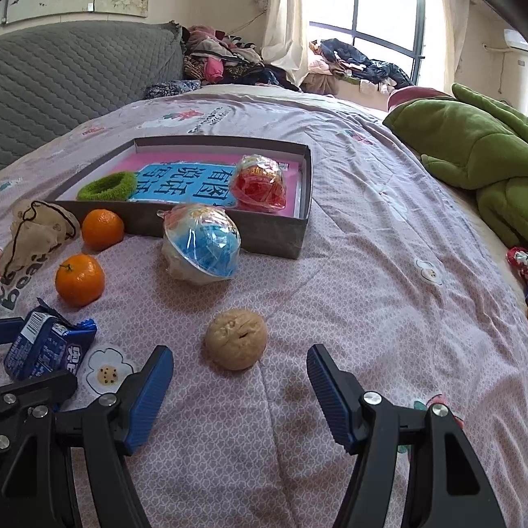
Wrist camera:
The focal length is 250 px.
Suppose a depth sensor's output is colored so far things are bright and near things are dark. Which of the red wrapped ball seen at <258, 185> or the walnut shows up darker?
Answer:
the walnut
If the red wrapped ball seen at <258, 185> were picked up and set down right beside the walnut, would it have moved mostly toward the camera or away from the camera?
Answer:
toward the camera
